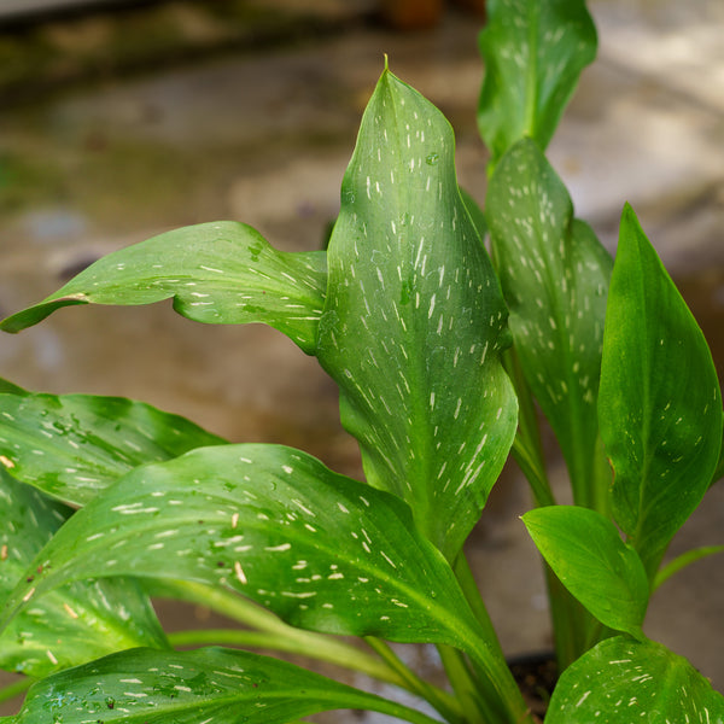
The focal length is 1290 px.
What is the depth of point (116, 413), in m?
0.47
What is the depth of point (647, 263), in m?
0.40
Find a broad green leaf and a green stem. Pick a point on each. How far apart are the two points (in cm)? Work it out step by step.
Broad green leaf: pixel (418, 320), depth ≈ 42.5 cm
Green stem: pixel (274, 630), depth ≈ 53.8 cm
Gap in the image plane ≈ 13.7 cm
Depth gap = 53.8 - 42.5 = 11.3 cm
Distance = sqrt(gap in the image plane^2 + depth gap^2) = sqrt(13.7^2 + 11.3^2) = 17.8 cm
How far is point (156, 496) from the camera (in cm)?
38.6
